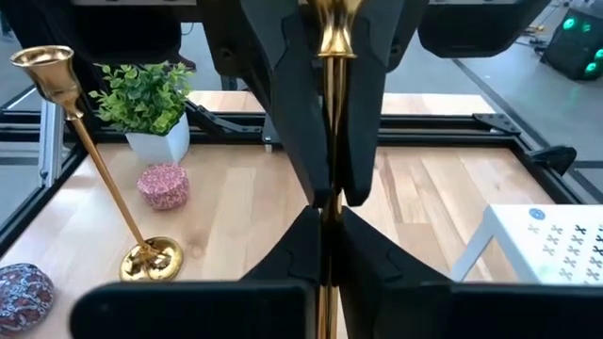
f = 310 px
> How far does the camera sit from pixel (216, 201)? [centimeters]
41.7cm.
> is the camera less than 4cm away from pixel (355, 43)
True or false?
False
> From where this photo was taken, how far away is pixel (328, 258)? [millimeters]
It's 93mm away.
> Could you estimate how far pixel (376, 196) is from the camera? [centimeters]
About 43.0cm from the camera.
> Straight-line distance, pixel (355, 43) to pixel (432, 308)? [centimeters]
Estimated: 6.8cm.
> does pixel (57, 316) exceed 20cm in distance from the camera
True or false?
True
